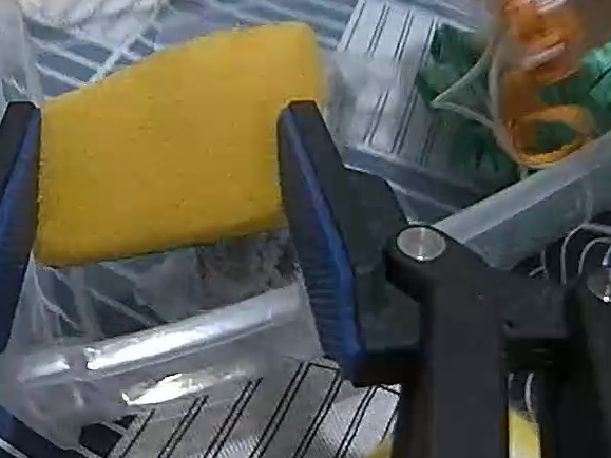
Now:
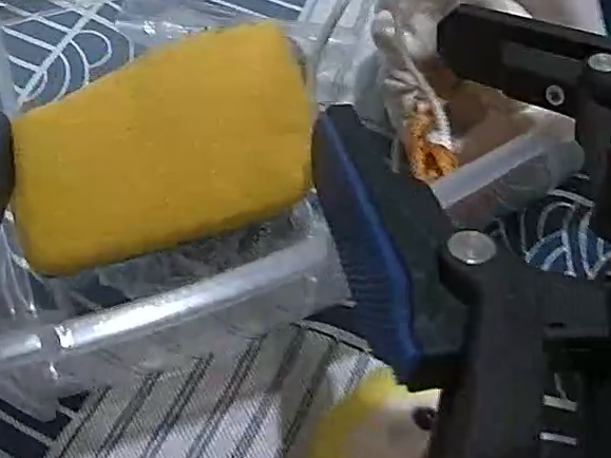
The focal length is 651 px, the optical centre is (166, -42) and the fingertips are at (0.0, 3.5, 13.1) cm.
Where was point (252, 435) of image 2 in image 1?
out of view
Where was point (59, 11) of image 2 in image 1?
[91, 46]
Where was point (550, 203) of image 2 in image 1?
[584, 238]
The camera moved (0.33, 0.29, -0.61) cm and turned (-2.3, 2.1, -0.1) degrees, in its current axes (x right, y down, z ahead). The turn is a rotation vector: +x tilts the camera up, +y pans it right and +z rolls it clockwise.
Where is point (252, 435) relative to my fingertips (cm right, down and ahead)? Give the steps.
Same point in image 1: out of view, so can't triangulate
Estimated depth ~ 13.3 cm
Right of the camera ~ 2.2 cm
Down from the camera ~ 12.2 cm
Offset = (right, down, depth) - fingertips = (2.2, 12.2, 13.3) - (0.0, 3.5, 13.1) = (2.2, 8.7, 0.2) cm
Between the fingers? no
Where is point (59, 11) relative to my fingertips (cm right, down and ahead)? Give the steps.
Same point in image 1: (91, 46)
Lens distortion: small
With the camera's turn undone = (91, 46) rotated by (2.3, -2.1, 0.1) degrees = (67, 20)
Disparity in y = 20 - 11 = 9 px, too small to triangulate
Estimated depth ~ 24.7 cm
Right of the camera = (x - centre x) * depth / focal length = (59 - 166) * 24.7 / 651 = -4.1 cm
Down from the camera = (y - centre y) * depth / focal length = (11 - (-42)) * 24.7 / 651 = 2.0 cm
Offset = (right, down, depth) - fingertips = (-4.1, 2.0, 24.7) - (0.0, 3.5, 13.1) = (-4.1, -1.5, 11.6) cm
Between the fingers? no
